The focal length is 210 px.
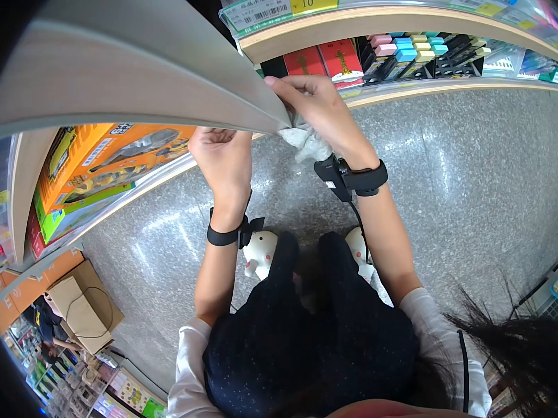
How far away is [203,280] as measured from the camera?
28.4 centimetres

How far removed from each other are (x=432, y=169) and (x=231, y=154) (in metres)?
0.48

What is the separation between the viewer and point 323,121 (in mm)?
204

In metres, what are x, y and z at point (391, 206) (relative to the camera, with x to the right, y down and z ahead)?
(0.145, -0.003, 0.249)

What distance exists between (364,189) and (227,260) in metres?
0.20

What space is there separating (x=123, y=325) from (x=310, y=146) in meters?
1.40

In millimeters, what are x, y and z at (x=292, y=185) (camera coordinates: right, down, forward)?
(31, -56, 509)

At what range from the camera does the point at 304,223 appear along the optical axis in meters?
0.53

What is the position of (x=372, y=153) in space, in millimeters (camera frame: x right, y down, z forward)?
(105, -63, 218)

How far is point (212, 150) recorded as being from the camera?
0.20m

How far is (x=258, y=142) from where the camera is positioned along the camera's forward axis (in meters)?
0.49

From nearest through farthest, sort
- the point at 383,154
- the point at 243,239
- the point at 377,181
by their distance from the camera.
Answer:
1. the point at 377,181
2. the point at 243,239
3. the point at 383,154

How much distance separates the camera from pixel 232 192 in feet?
0.72

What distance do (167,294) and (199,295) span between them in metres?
0.54

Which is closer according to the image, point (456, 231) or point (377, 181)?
point (377, 181)

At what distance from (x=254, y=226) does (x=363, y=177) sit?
15.4cm

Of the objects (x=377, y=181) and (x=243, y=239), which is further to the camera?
(x=243, y=239)

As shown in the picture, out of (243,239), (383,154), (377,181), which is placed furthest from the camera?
(383,154)

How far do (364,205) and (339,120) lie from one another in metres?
0.12

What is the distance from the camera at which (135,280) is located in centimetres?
70.7

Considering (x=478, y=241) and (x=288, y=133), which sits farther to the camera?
(x=478, y=241)

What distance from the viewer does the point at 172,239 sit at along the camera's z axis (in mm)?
614

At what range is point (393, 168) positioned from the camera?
1.458 feet
